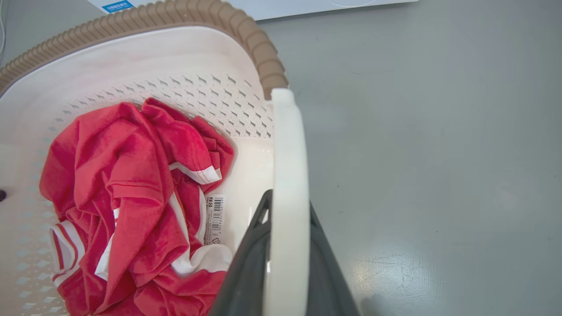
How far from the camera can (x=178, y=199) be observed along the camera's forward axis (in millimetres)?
191

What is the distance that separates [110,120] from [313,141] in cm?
18.4

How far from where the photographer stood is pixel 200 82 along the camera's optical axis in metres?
0.141

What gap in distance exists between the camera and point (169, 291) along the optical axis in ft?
0.538

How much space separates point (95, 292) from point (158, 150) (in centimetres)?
12.7

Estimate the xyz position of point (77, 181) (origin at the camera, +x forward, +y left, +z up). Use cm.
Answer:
(17.3, 16.9, -1.9)

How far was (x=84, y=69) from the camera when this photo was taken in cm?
13.2

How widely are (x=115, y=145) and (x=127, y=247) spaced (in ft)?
0.264

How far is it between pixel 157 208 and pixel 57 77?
0.367 feet

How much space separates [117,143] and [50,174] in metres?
0.083

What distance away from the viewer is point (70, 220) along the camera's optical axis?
18.3cm

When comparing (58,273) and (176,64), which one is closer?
(176,64)

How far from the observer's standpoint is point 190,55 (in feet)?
0.394

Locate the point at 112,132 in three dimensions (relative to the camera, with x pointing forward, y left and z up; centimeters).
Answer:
(17.1, 13.6, 2.1)

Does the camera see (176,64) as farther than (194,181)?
No

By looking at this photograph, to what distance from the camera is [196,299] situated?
0.170m

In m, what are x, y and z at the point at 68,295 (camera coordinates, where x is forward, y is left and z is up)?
(0.174, 0.183, -0.118)

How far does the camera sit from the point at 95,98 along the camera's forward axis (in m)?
0.164

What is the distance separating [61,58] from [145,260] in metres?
0.151

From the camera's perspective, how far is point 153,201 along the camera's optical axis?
0.544 ft
